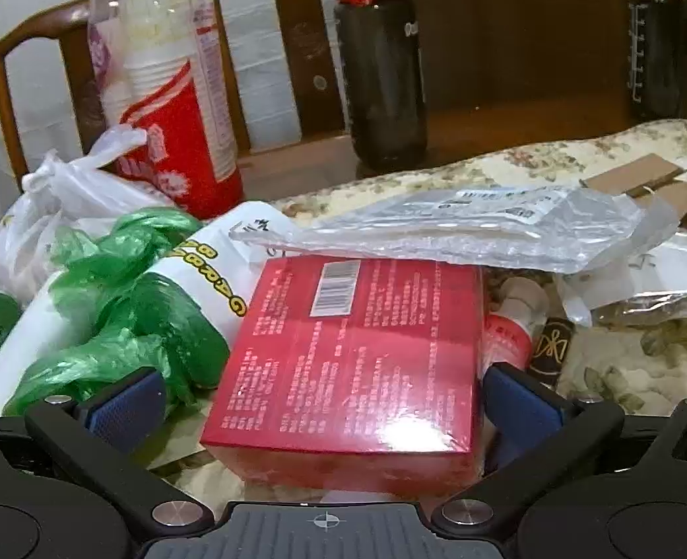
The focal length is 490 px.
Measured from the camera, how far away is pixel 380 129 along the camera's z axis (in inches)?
15.66

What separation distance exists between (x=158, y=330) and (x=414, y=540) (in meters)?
0.16

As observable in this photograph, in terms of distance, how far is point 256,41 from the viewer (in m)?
1.15

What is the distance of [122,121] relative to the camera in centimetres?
36.1

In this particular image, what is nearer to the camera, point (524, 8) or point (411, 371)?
point (411, 371)

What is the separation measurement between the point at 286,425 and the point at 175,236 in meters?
0.13

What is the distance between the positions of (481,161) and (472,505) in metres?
0.36

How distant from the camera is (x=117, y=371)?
16.7 centimetres

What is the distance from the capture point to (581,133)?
0.42m

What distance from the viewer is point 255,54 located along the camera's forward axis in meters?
1.17

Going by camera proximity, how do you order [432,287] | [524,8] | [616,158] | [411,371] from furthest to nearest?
[524,8] → [616,158] → [432,287] → [411,371]

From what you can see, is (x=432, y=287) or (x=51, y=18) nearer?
(x=432, y=287)

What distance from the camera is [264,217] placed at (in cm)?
24.2

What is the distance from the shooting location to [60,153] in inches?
43.52

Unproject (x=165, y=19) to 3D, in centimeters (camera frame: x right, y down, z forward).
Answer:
(-12.7, -18.6, 30.3)

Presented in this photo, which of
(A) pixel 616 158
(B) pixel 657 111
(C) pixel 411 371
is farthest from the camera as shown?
(B) pixel 657 111

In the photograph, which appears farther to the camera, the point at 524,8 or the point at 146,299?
the point at 524,8

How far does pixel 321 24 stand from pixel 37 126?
767 mm

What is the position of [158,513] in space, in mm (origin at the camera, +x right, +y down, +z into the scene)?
(-26, 34, 62)

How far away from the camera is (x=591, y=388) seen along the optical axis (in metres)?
0.19

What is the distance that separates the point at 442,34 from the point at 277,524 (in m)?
1.23

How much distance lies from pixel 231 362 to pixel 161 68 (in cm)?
25.3

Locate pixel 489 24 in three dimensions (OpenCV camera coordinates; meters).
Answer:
(0.311, -0.525, 0.902)
